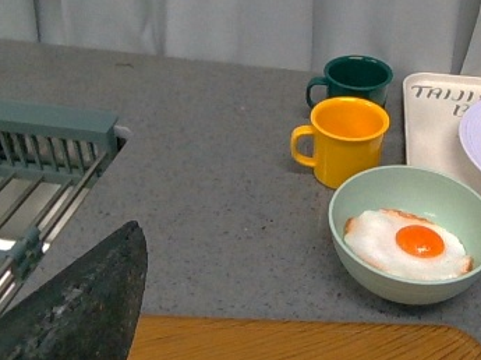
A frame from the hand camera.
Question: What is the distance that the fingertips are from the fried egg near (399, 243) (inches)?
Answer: 14.2

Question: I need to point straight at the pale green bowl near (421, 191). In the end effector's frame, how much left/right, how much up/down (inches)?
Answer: 3.0 to the right, 8.5 down

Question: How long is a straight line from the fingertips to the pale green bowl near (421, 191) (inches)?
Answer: 15.6

